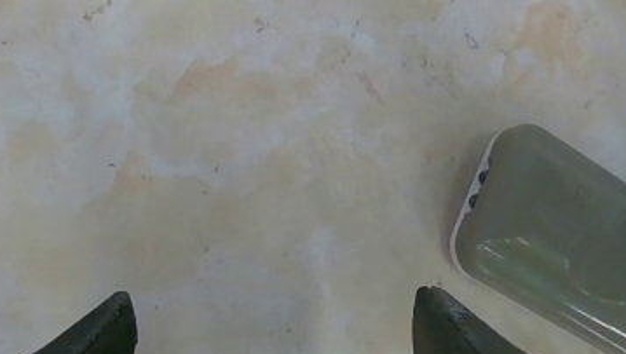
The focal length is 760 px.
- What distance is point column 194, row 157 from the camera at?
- roughly 8.0 in
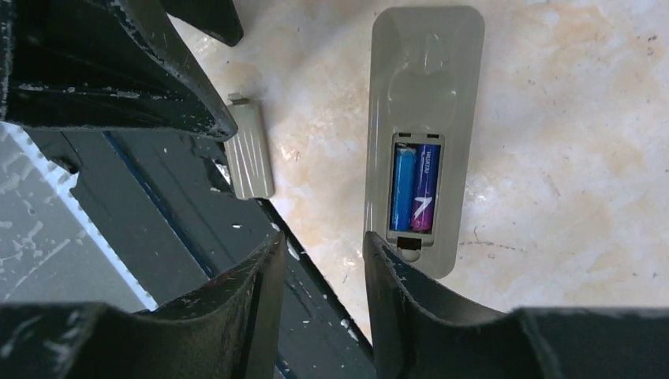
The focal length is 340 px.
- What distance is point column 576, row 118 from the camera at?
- roughly 6.3 in
